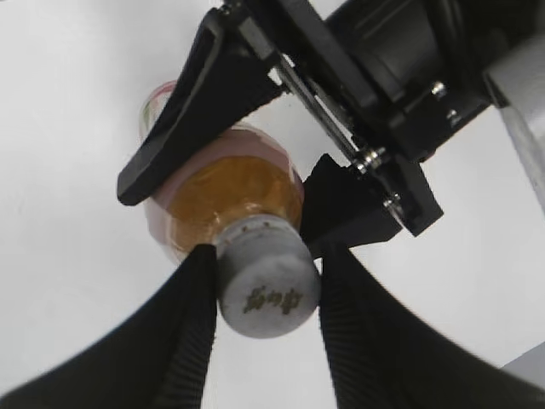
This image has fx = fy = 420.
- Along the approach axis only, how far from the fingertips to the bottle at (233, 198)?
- roughly 0.03 m
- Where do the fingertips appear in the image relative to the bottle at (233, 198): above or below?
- below
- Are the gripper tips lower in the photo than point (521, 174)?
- yes
